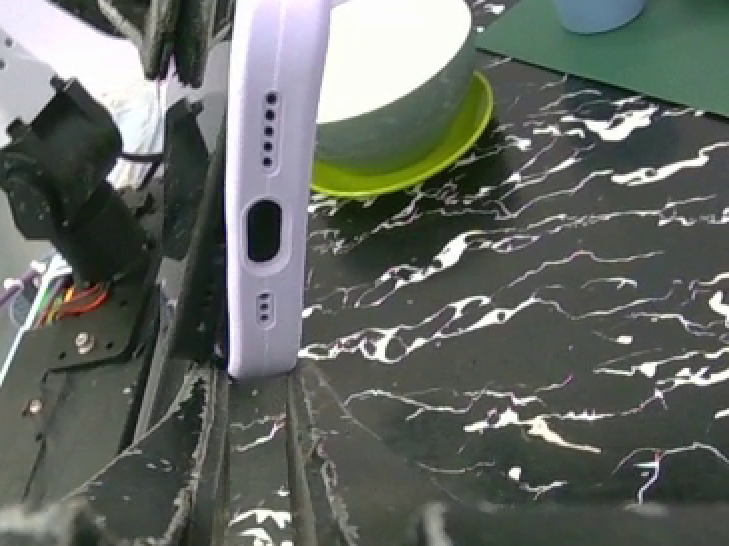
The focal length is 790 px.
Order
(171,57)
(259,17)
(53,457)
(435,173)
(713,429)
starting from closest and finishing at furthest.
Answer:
(259,17)
(171,57)
(713,429)
(53,457)
(435,173)

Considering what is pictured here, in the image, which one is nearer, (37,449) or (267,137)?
(267,137)

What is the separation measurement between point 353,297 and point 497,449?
14.5cm

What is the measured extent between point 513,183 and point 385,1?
0.178 m

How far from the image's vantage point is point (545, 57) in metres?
0.599

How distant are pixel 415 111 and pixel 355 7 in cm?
13.6

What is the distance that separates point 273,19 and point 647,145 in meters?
0.449

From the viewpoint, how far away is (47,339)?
1.843 feet

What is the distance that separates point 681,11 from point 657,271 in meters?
0.247

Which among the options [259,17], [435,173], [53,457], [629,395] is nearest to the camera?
[259,17]

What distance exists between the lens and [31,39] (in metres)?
0.795

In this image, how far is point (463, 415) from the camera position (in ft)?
1.337

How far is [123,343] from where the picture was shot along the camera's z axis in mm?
519

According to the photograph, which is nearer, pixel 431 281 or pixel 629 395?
pixel 629 395

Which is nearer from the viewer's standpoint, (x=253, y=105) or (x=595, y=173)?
(x=253, y=105)

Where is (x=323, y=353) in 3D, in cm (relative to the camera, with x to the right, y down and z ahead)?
(-2.5, 4.8, 46.9)

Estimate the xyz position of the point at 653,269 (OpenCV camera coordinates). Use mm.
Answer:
(152, -2, 434)

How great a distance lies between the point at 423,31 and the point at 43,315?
358 millimetres

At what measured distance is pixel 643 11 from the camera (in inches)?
23.46

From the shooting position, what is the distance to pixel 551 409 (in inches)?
15.53

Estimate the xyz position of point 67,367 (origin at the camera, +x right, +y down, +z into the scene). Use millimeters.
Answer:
(-206, 66, 525)

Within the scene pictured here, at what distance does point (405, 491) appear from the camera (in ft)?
0.280

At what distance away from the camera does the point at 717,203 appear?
0.451 m
